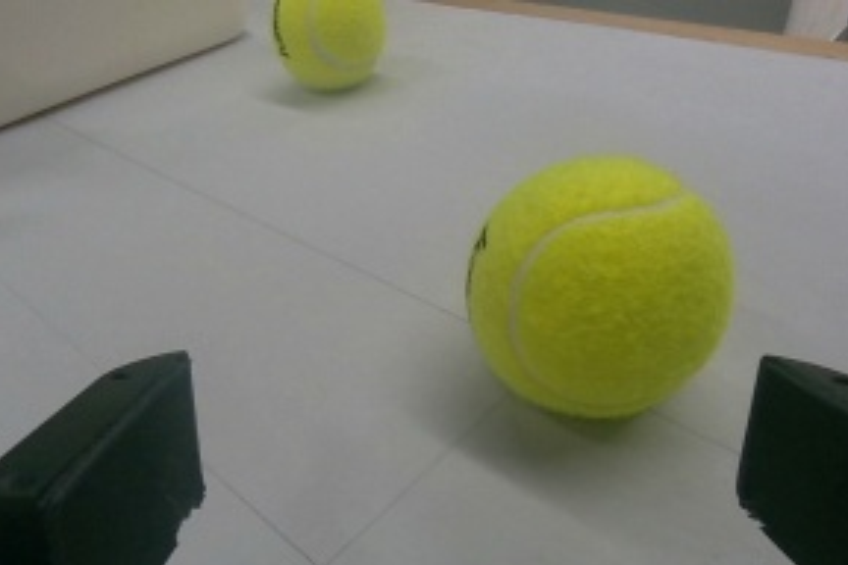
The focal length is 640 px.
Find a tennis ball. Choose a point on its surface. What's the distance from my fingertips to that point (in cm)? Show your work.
Where the fingertips would meet: at (458, 389), depth ≈ 11.2 cm
Tennis ball: at (602, 269), depth ≈ 13.8 cm
Forward = object depth − fingertip depth = 13.8 − 11.2 = 2.6 cm
Right of the fingertips ≈ 3.3 cm
Down from the fingertips ≈ -2.5 cm
Straight-line distance = √(forward² + right² + down²) = √(2.6² + 3.3² + (-2.5)²) = 4.9 cm
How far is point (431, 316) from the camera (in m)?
0.22
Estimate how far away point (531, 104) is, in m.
0.34
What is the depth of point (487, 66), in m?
0.39
